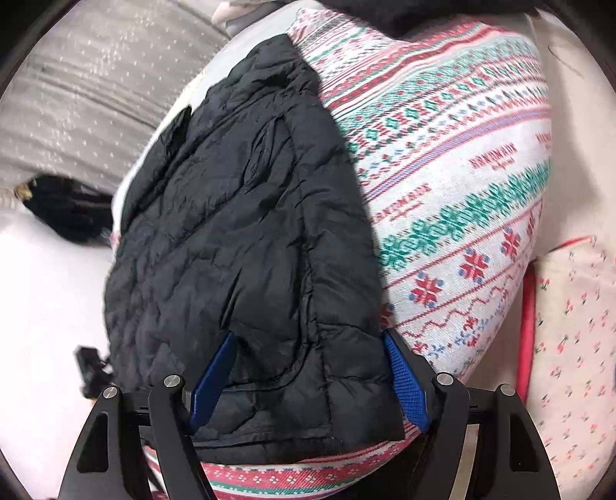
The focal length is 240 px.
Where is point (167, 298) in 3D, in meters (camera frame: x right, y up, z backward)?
(-0.124, -0.026, -0.179)

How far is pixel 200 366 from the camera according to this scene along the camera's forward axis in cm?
8.1

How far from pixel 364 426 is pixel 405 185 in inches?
5.35

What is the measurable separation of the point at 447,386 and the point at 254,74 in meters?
0.374

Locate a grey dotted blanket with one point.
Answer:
(84, 84)

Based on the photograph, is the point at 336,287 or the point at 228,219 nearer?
the point at 336,287

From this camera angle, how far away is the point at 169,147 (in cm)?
31.3

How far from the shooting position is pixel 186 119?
322 mm

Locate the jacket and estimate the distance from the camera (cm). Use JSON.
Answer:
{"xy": [230, 230], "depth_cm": 15.8}

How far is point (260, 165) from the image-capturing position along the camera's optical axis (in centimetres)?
16.8

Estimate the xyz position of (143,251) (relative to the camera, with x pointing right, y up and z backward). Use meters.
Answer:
(-0.283, 0.029, -0.332)

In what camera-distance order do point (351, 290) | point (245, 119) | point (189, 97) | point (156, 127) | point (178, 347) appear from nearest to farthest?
point (351, 290) < point (178, 347) < point (245, 119) < point (189, 97) < point (156, 127)

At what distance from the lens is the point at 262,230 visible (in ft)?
0.469

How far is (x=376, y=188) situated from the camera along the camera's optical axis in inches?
5.72

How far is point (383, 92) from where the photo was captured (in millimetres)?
162

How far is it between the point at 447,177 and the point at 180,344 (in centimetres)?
20.9

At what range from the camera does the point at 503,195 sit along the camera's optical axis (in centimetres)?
10.0

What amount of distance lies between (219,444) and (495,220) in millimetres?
234

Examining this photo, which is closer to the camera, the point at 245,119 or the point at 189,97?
the point at 245,119
